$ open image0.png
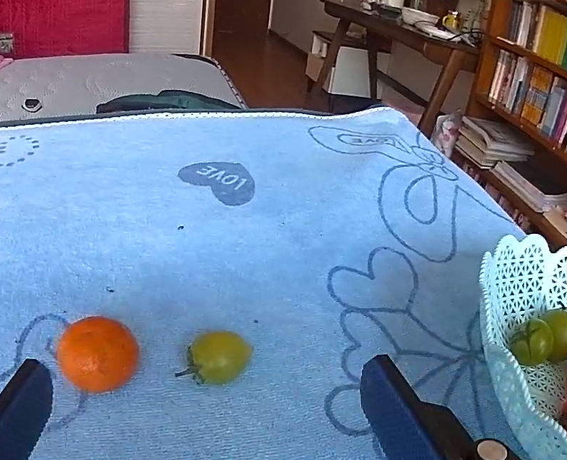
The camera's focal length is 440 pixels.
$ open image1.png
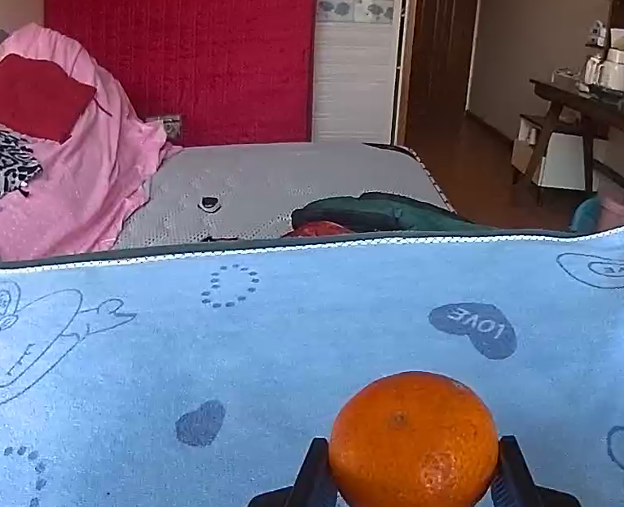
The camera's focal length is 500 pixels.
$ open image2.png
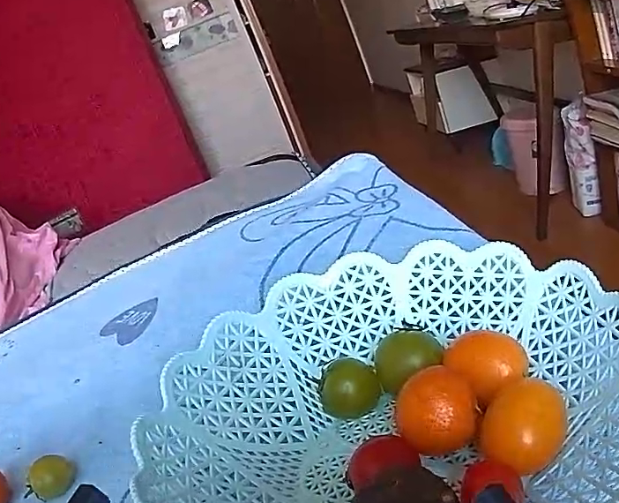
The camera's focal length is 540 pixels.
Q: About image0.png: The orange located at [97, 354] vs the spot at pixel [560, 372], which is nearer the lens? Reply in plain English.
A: Comparing the orange located at [97, 354] with the spot at pixel [560, 372], the nearer to the camera is the orange located at [97, 354].
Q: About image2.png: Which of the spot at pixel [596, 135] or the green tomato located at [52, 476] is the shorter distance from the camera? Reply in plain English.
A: Weighing the spot at pixel [596, 135] against the green tomato located at [52, 476] for camera distance, the nearer is the green tomato located at [52, 476].
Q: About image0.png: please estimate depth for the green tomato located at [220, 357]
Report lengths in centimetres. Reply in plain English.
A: Seen from the camera, the green tomato located at [220, 357] lies at a depth of 20.4 cm.
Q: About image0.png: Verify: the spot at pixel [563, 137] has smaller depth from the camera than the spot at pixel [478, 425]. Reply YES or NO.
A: NO
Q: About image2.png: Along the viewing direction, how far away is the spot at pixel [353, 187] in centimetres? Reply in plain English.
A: Relative to the camera, the spot at pixel [353, 187] sits at a depth of 56.4 cm.
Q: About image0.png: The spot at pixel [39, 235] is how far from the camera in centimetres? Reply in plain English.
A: The spot at pixel [39, 235] lies at roughly 27.5 cm from the camera.
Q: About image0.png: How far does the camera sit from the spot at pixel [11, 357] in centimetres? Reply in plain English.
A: The picture puts the spot at pixel [11, 357] at a depth of 19.3 cm.
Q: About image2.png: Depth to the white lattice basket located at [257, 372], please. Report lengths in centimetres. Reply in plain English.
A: Relative to the camera, the white lattice basket located at [257, 372] sits at a depth of 27.2 cm.
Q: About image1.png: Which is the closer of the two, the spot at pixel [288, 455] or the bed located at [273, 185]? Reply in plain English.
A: The nearer to the camera, of the spot at pixel [288, 455] and the bed located at [273, 185], is the spot at pixel [288, 455].
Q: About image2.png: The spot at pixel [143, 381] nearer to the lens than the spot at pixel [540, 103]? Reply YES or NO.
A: YES
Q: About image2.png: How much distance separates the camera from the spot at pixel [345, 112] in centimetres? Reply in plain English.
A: Along the camera's viewing axis, the spot at pixel [345, 112] is 474.7 cm out.
